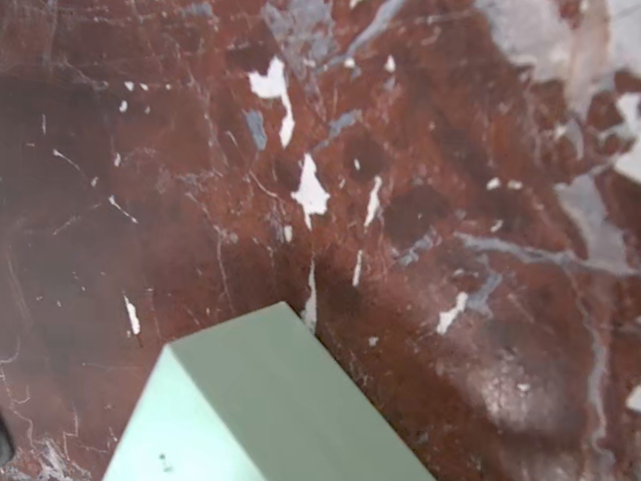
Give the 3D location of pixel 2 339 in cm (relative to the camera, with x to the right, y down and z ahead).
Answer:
(-13.3, 4.1, 23.5)

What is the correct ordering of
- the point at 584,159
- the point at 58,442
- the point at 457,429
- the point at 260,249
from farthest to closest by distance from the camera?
the point at 58,442 → the point at 260,249 → the point at 457,429 → the point at 584,159

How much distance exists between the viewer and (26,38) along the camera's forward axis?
0.601ft

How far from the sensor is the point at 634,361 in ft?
0.275

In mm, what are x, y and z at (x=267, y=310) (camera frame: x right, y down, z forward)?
(-12, 16, 124)

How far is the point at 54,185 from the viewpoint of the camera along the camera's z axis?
0.188 meters

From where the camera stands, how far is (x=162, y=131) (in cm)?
15.1

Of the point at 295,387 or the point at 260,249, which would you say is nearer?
the point at 295,387

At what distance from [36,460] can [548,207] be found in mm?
242

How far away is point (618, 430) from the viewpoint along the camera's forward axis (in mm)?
86

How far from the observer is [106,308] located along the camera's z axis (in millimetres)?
182

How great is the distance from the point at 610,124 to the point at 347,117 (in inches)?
2.02

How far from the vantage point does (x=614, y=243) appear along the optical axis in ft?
0.276

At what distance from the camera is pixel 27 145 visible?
194mm

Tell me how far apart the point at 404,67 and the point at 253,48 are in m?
0.039

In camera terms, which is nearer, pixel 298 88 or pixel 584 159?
pixel 584 159

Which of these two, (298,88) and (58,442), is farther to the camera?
(58,442)

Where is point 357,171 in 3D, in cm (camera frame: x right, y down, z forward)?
(0.8, -1.3, 11.4)

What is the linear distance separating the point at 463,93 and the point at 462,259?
28 mm

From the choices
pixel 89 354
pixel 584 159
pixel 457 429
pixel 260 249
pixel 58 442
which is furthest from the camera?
pixel 58 442

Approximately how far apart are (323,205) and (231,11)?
0.046 metres

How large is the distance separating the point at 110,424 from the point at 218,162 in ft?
0.359

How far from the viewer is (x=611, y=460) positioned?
0.287 feet
